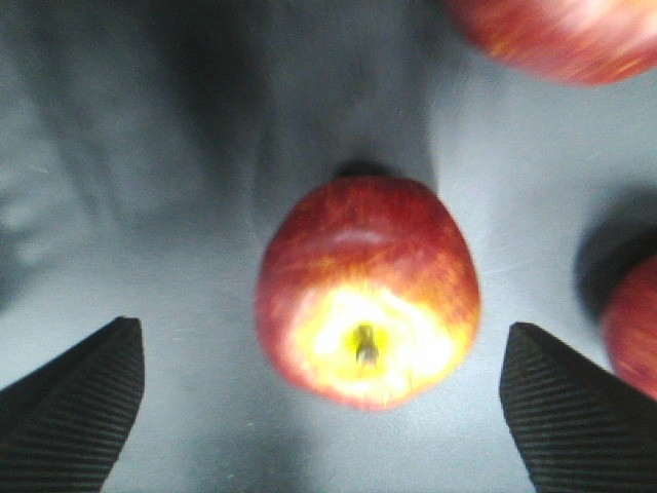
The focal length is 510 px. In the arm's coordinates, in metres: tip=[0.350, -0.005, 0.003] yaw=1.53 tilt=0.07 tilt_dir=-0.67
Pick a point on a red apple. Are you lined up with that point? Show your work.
Red apple: pixel (368, 294)
Going straight down, the gripper lands at: (337, 295)
Gap right in the picture ≈ 0.009 m
Gap up in the picture ≈ 0.001 m
Picture right, in the arm's axes = (cos(yaw), sin(yaw)) = (cos(1.53), sin(1.53)) = (0.041, 0.999)
Picture up, in the arm's axes = (-sin(yaw), cos(yaw)) = (-0.999, 0.041)
Move = gap right · picture right + gap up · picture up = 0.009 · (0.041, 0.999) + 0.001 · (-0.999, 0.041) = (-0.001, 0.009) m
Goal = tip + move = (0.350, -0.005) + (-0.001, 0.009) = (0.349, 0.004) m
Length of the move = √((-0.001)² + 0.009²) = 0.009 m
Lined up (within 0.02 m)? 0.009 < 0.02, so yes
